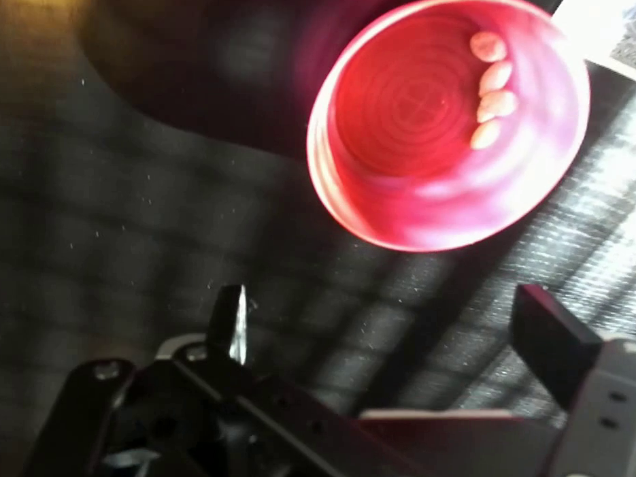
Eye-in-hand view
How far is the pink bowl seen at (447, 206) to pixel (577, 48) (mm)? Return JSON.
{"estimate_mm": 99}

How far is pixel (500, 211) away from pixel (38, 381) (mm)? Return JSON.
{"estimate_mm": 358}

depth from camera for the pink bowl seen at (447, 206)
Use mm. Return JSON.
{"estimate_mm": 288}

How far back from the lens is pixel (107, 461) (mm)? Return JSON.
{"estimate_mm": 81}

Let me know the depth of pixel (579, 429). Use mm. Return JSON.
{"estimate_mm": 85}

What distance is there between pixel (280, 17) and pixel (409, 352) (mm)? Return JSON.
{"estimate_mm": 265}

